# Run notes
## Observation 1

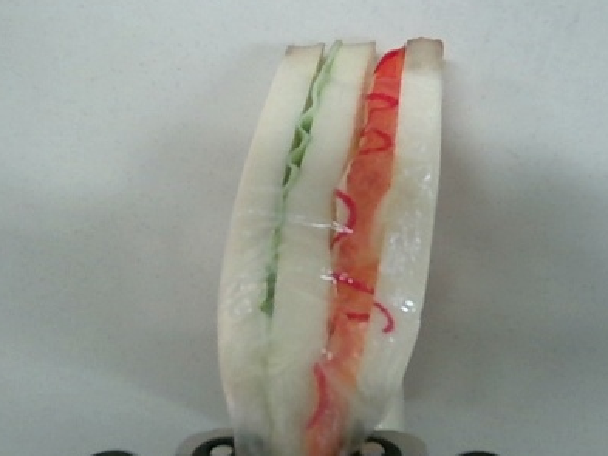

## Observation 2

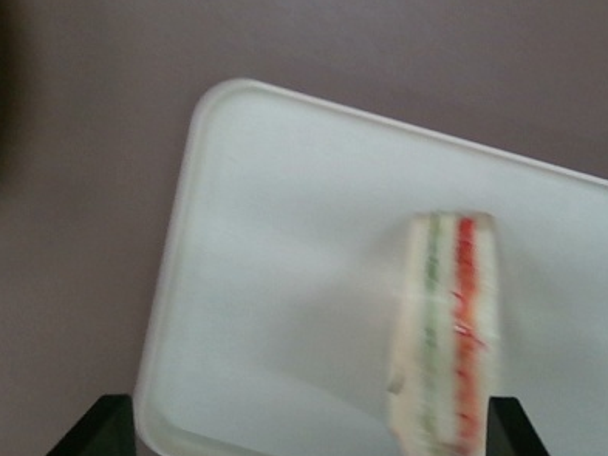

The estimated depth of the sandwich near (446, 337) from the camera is 341 millimeters.
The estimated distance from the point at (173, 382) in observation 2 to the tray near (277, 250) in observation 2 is 121 millimeters.
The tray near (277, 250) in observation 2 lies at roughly 391 millimeters from the camera.
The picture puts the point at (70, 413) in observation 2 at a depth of 445 millimeters.
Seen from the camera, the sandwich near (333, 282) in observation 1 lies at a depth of 126 millimeters.
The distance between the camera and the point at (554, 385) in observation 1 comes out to 219 millimeters.
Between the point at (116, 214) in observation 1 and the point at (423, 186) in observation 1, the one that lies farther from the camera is the point at (116, 214) in observation 1.
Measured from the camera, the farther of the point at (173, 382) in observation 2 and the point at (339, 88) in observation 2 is the point at (173, 382) in observation 2.
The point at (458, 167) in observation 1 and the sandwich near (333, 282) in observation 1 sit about 94 millimeters from each other.
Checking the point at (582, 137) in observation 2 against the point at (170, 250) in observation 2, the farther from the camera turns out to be the point at (170, 250) in observation 2.
